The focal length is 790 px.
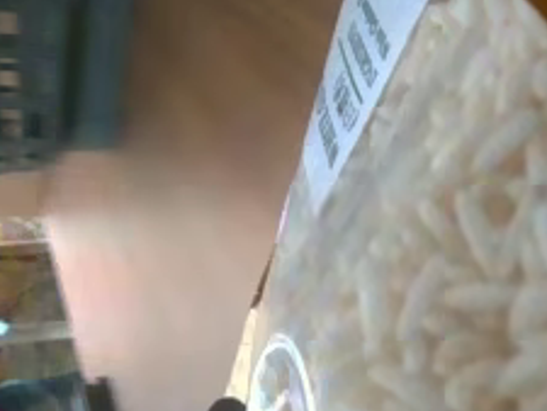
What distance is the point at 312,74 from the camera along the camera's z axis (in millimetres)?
282

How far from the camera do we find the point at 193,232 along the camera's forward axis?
1.340 feet

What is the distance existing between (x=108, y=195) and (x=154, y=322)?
0.140m

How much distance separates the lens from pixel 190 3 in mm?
405

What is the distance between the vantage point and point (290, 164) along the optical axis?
0.990 ft

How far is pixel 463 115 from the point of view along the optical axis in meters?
0.078

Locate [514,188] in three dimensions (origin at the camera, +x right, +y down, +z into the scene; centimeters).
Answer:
(2.2, -0.2, 7.1)

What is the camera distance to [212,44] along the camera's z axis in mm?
376

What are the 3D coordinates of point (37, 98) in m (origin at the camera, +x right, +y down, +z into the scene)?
(-0.161, -0.074, 0.538)

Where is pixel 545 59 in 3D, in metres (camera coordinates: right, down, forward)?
(0.025, -0.014, 0.072)

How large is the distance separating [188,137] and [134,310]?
6.17 inches

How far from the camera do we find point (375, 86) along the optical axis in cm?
9.1

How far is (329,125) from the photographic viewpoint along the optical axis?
9.8 centimetres

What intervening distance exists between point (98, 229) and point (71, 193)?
11.3cm

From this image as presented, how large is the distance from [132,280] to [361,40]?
1.474 ft

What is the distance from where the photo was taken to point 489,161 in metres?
0.074
